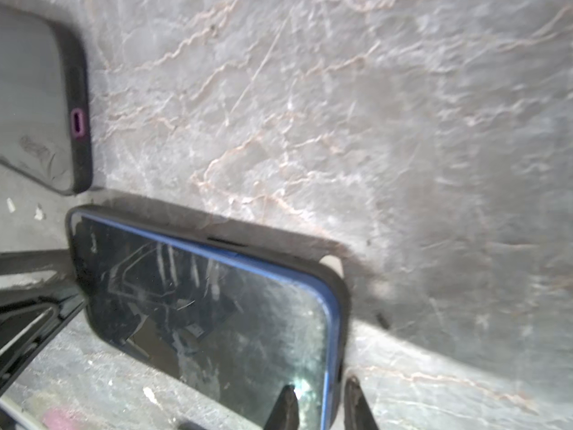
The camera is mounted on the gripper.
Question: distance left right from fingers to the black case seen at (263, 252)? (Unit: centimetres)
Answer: Probably 2.0 centimetres to the left.

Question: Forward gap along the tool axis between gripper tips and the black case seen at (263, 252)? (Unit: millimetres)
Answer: About 44 millimetres.

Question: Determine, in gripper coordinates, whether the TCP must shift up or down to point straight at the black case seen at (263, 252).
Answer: It's up in the gripper's frame.

